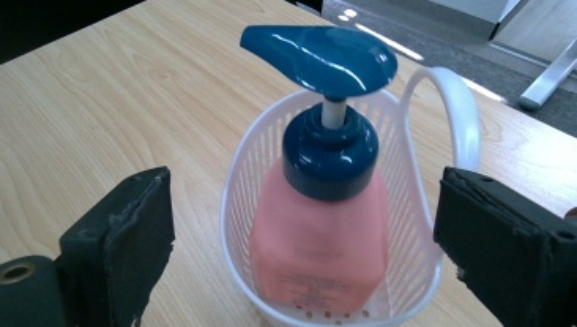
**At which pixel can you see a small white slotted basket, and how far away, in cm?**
413,237, 17 centimeters

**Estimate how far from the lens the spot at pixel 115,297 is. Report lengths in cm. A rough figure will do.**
6

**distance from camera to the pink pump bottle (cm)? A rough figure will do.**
14

